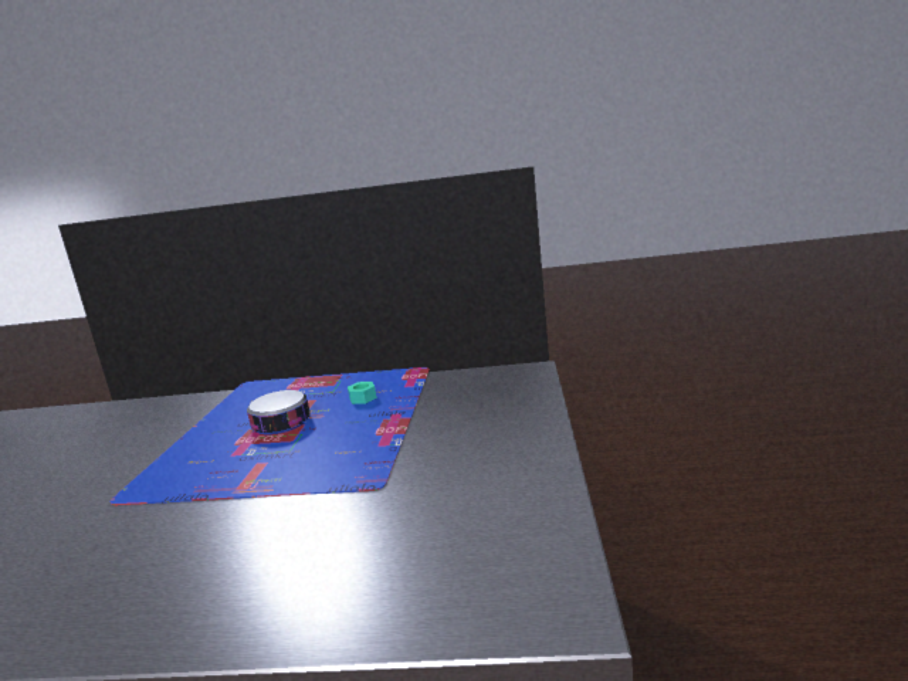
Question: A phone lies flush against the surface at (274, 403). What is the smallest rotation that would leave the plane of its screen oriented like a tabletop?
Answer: 1 degree

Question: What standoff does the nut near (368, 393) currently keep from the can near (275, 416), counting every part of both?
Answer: 0.06 m

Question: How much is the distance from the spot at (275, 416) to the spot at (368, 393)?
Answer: 0.14 m

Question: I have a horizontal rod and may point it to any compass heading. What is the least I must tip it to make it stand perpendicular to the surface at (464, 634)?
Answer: 90 degrees

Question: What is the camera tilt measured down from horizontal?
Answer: 17 degrees

